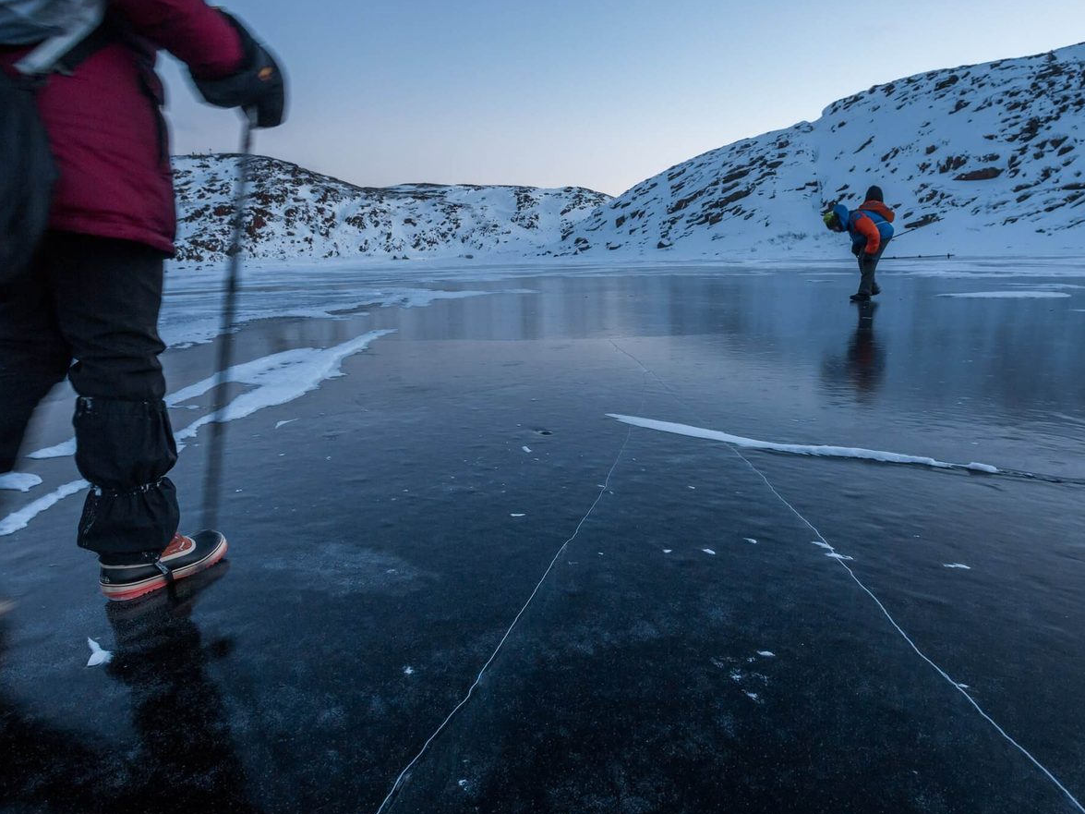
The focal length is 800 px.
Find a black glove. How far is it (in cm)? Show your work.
Location: (248, 83)
Opposite edges: (219, 11), (271, 127)
Apparent size = √((271 − 219)² + (127 − 11)²) = 127 px
Physical size ≈ 31.0 cm
Distance = focal length × physical size ÷ apparent size = 800 × 31.0 ÷ 127 = 195.3 cm
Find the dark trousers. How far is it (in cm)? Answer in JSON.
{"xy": [19, 373], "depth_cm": 176.7}
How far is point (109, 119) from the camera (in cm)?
168.2
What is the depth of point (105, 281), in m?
1.744
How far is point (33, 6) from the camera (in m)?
1.506
